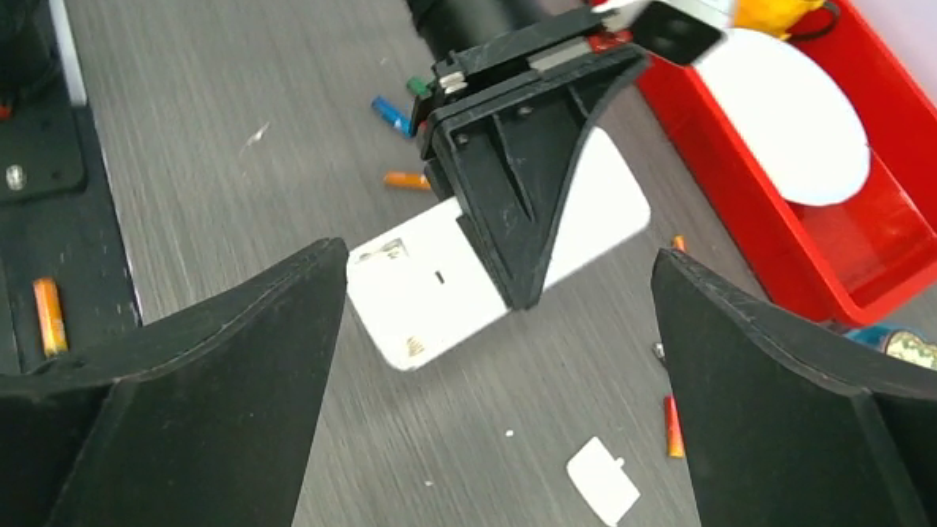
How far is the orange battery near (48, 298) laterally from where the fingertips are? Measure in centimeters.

Compared with the fingertips, the orange battery near (48, 298) sits off to the side by 26 cm left.

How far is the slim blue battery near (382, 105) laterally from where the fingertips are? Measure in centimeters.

Compared with the fingertips, the slim blue battery near (382, 105) sits off to the side by 10 cm left.

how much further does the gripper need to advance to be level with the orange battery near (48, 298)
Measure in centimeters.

Counting only the direction the gripper points, the orange battery near (48, 298) is ahead of the jaw tips by 9 cm.

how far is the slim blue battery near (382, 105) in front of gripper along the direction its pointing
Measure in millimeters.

The along-axis distance from the fingertips to the slim blue battery near (382, 105) works out to 281 mm.

